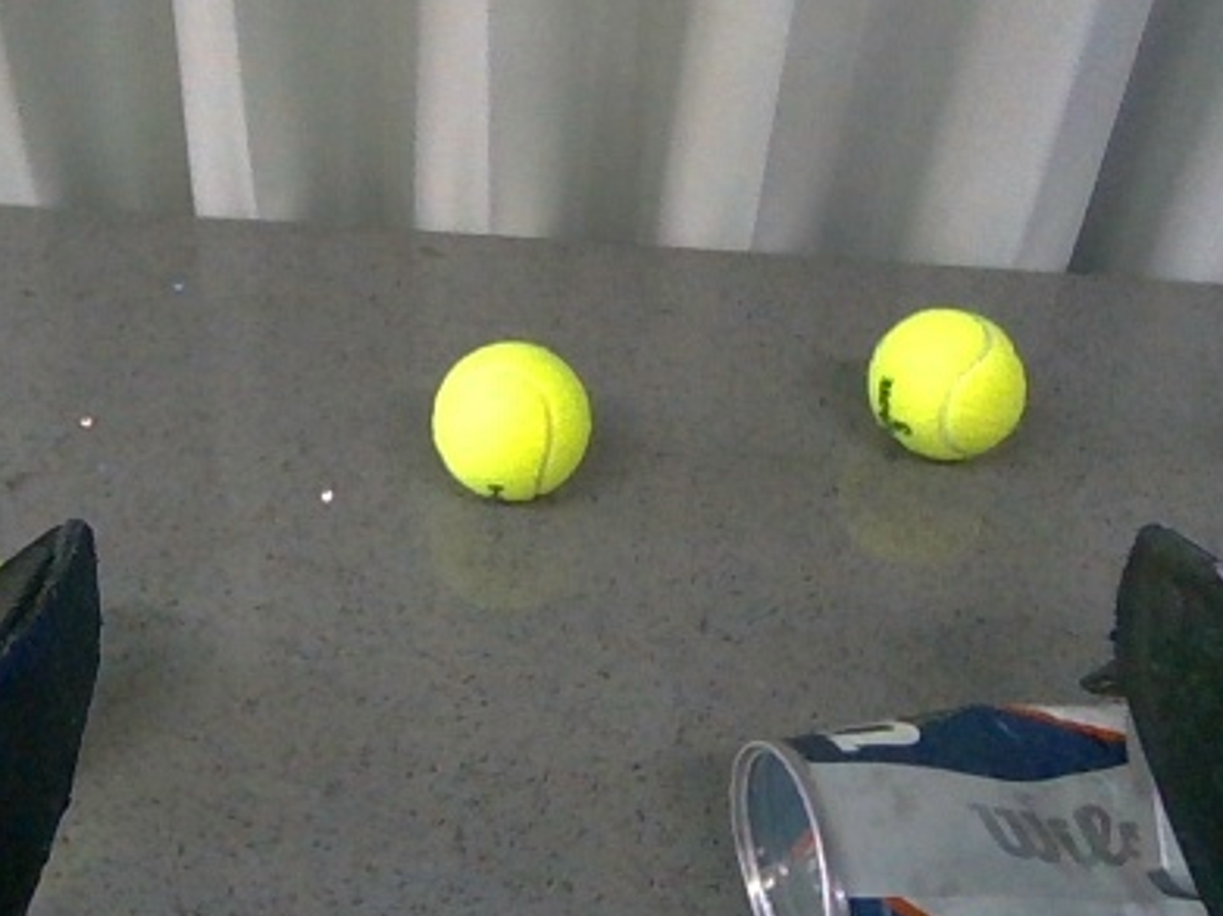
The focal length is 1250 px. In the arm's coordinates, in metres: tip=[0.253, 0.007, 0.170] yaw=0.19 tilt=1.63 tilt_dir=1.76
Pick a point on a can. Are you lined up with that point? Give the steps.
Can: at (955, 908)
Spot straight below the gripper: below the picture
Error right in the picture: about 0.109 m
Error up in the picture: about 0.121 m
Picture right, in the arm's axes = (cos(yaw), sin(yaw)) = (cos(0.19), sin(0.19)) = (0.982, 0.189)
Picture up, in the arm's axes = (-sin(yaw), cos(yaw)) = (-0.189, 0.982)
Move = error right * picture right + error up * picture up = 0.109 * (0.982, 0.189) + 0.121 * (-0.189, 0.982) = (0.084, 0.139) m
Target = tip + move = (0.253, 0.007) + (0.084, 0.139) = (0.337, 0.146) m
Length of the move = sqrt(0.084^2 + 0.139^2) = 0.162 m
Lined up (within 0.02 m)? 0.162 >= 0.02, so no
